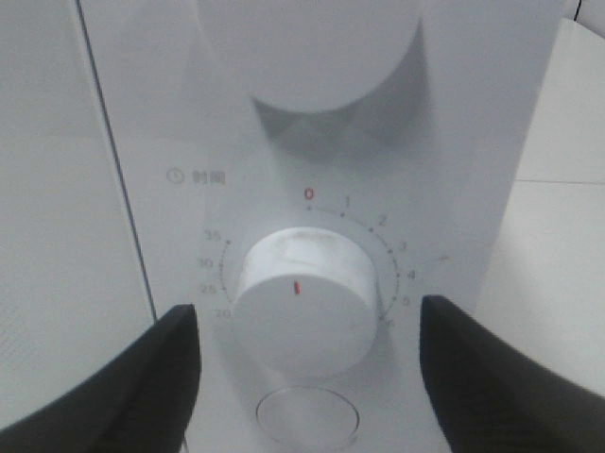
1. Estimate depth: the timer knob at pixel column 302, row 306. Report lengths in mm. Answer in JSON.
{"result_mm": 109}
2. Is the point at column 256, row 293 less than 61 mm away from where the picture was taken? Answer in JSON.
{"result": false}
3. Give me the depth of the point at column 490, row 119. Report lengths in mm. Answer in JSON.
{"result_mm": 99}
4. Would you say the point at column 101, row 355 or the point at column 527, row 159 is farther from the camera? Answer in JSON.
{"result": "point at column 527, row 159"}
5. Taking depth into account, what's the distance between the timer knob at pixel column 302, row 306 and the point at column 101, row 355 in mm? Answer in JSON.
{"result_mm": 79}
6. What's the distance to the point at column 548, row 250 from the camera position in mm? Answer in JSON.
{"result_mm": 317}
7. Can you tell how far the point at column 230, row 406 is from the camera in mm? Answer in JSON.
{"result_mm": 159}
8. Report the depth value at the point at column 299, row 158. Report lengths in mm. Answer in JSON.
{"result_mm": 106}
